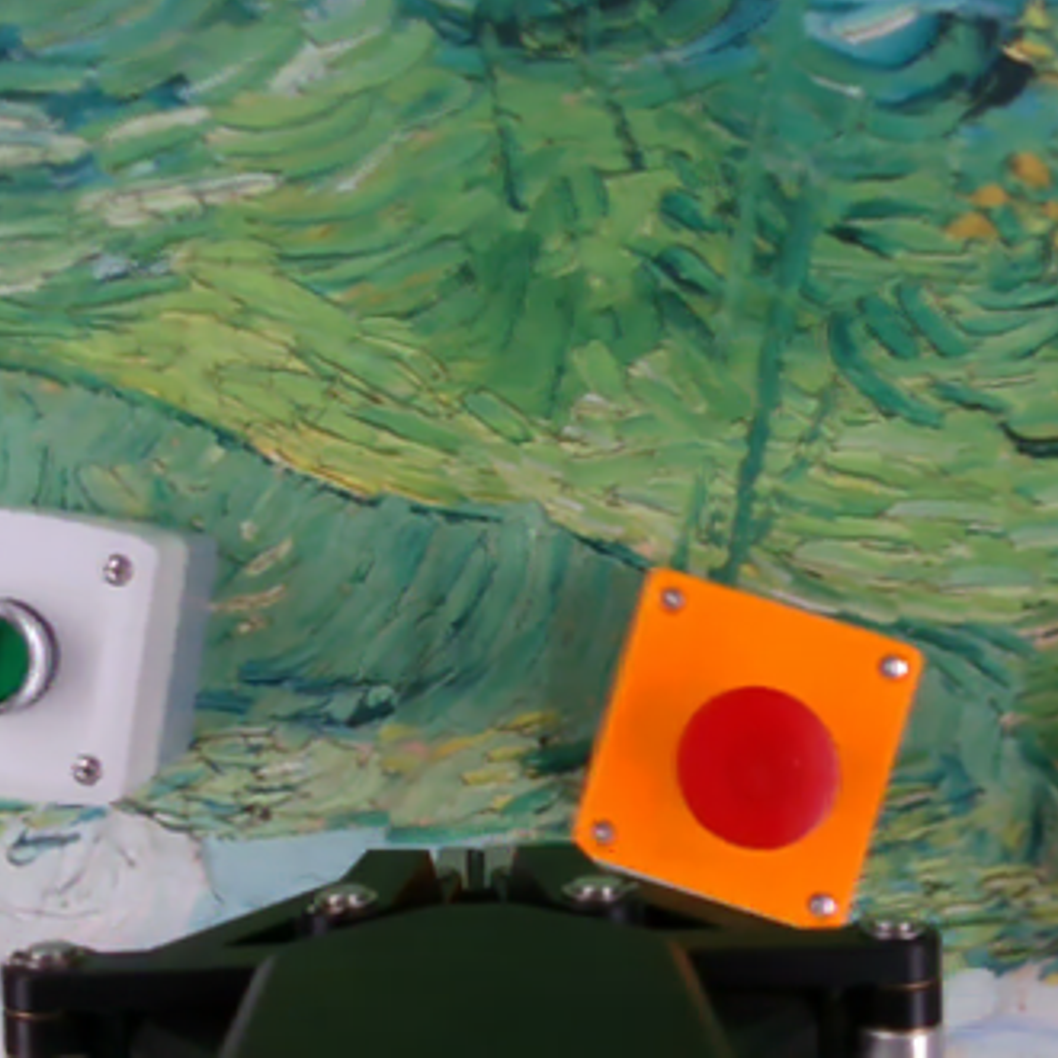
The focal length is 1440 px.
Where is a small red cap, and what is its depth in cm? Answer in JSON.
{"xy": [758, 758], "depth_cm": 35.6}
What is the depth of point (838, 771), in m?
0.353
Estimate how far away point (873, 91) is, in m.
0.439
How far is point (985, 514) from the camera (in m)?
0.436
